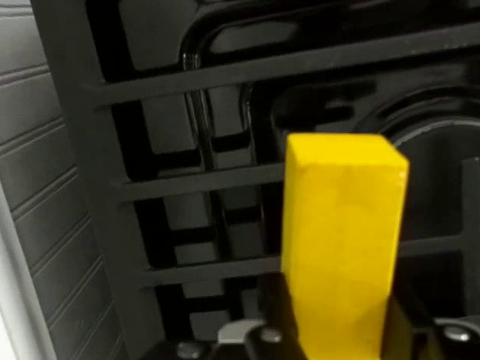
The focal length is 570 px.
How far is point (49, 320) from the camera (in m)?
0.42
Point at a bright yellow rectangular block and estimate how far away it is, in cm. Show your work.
Location: (344, 168)
Edge pixels: (284, 274), (391, 280)
Size in the image = sqrt((391 - 284)^2 + (280 - 274)^2) = 107 px
Real size: about 2.9 cm
Distance from the camera = focal length * real size / size in the image = 570 * 2.9 / 107 = 15.4 cm
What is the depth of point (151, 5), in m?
0.29
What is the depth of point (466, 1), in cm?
27.4
